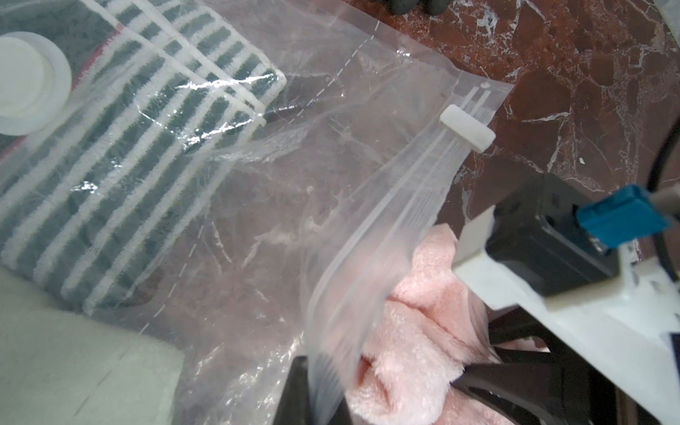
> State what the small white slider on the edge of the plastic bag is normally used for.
It is normally used to slide along the bag's zip and seal it closed.
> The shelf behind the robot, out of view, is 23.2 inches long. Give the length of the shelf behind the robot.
23.2 inches
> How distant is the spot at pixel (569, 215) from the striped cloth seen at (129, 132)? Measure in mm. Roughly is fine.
203
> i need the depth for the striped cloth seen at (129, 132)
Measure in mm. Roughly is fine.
147
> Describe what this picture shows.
A robot gripper works at the opening of a clear plastic zip bag on a reddish-brown marbled surface, with a green-and-white striped cloth and a pale cloth under the plastic and a fluffy pink cloth by the opening.
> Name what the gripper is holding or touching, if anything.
A fluffy pink cloth
